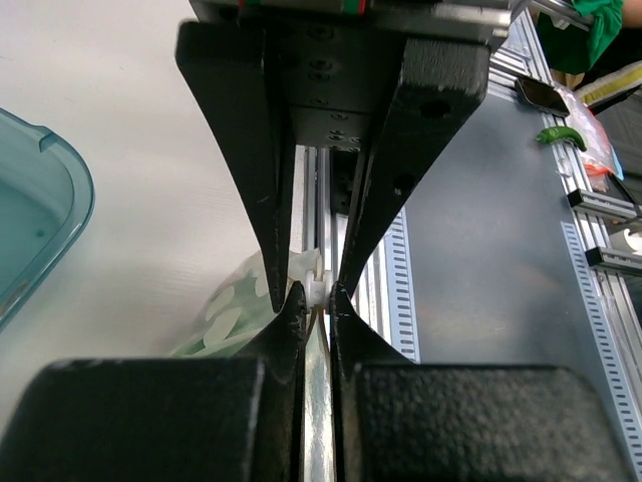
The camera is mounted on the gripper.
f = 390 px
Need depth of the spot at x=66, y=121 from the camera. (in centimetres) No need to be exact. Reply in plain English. Depth: 43 cm.
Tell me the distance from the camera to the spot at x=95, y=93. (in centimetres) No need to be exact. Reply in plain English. I'd say 46 cm.
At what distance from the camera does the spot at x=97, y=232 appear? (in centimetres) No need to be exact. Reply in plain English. It's about 39 cm away.
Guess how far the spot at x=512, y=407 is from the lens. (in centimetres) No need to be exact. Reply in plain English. The depth is 3 cm.
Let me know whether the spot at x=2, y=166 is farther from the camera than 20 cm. Yes.
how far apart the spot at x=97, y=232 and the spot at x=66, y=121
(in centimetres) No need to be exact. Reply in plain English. They're about 14 cm apart.
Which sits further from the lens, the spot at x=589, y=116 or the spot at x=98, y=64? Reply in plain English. The spot at x=589, y=116 is further away.
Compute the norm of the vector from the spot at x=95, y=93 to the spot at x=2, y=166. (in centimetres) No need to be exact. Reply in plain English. About 14 cm, straight-line.
